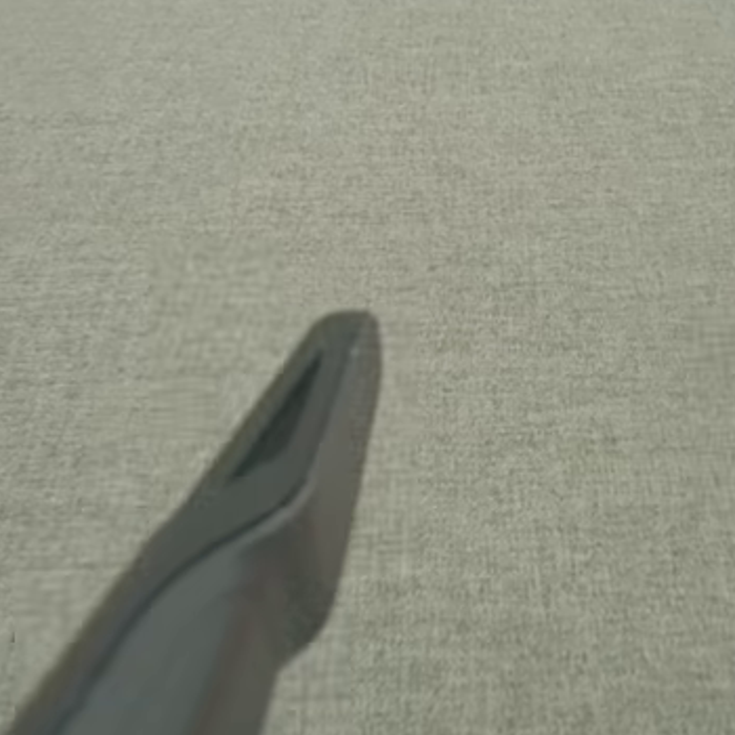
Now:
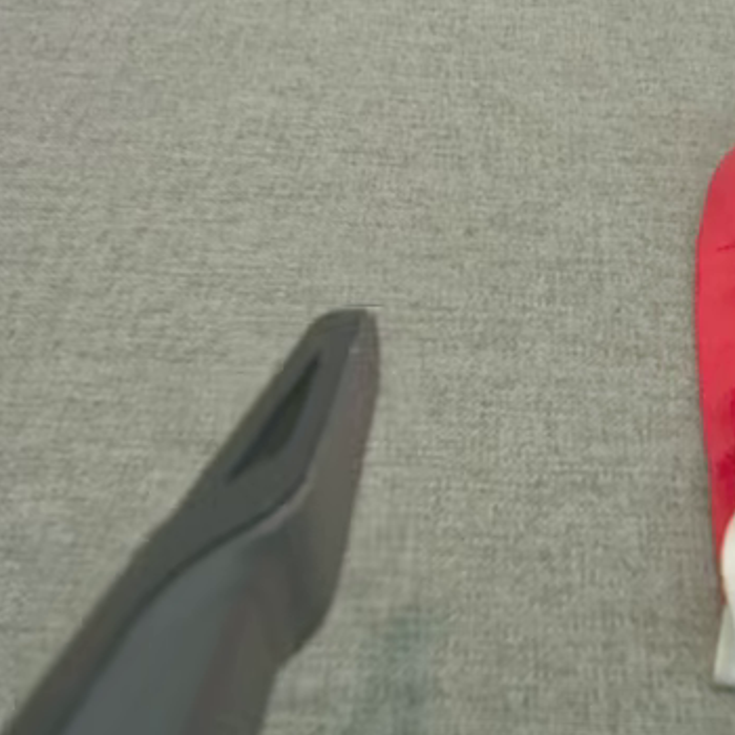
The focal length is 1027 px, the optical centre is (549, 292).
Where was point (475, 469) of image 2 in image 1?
[441, 436]
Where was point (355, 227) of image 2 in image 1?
[343, 271]
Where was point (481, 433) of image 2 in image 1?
[445, 410]
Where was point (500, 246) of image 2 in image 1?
[457, 277]
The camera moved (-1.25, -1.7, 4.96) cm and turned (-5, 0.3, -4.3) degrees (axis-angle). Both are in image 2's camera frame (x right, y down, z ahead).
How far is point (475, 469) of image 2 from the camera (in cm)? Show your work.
Match in image 1: (441, 436)
Lens distortion: small
With the camera's turn undone = (441, 436) rotated by (5, -0.3, 4.3) degrees = (429, 337)
Shift in y = 337 - 469 = -132 px
Pixels from centre = 337 - 292 = 45 px
Depth = (focal length · move down - pixels from centre · move ahead) / shift = (1027 · (-1.7) - 45 · 4.96) / (-132) = (-1745.9 - 223.2) / (-132) = -1969.1 / (-132) = 14.9 cm
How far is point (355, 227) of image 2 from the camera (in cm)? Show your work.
Match in image 1: (343, 271)
Lens distortion: small
With the camera's turn undone = (343, 271) rotated by (5, -0.3, 4.3) degrees = (342, 165)
Shift in y = 165 - 227 = -62 px
Pixels from centre = 165 - 292 = -127 px
Depth = (focal length · move down - pixels from centre · move ahead) / shift = (1027 · (-1.7) - (-127) · 4.96) / (-62) = (-1745.9 - (-629.92)) / (-62) = -1115.98 / (-62) = 18.0 cm
